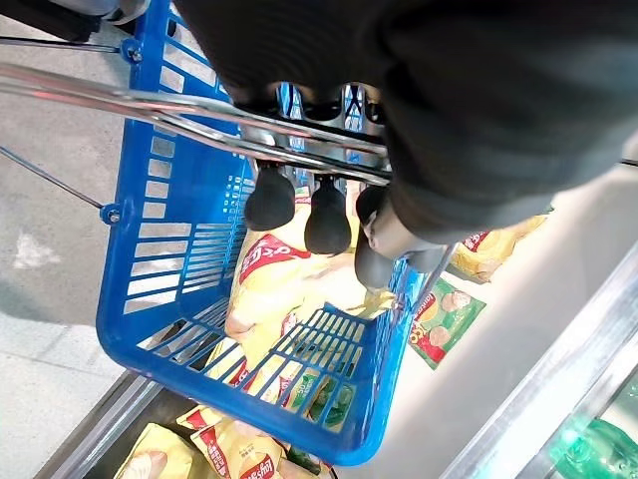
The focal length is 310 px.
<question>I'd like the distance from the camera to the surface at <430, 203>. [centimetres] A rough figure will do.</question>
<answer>7 centimetres</answer>
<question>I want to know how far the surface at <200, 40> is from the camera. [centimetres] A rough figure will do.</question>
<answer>7 centimetres</answer>
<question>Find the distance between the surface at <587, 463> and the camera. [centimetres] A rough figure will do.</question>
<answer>24 centimetres</answer>
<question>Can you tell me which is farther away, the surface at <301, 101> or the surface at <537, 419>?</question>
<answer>The surface at <537, 419></answer>
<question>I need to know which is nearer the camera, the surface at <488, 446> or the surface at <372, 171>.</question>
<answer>The surface at <372, 171></answer>
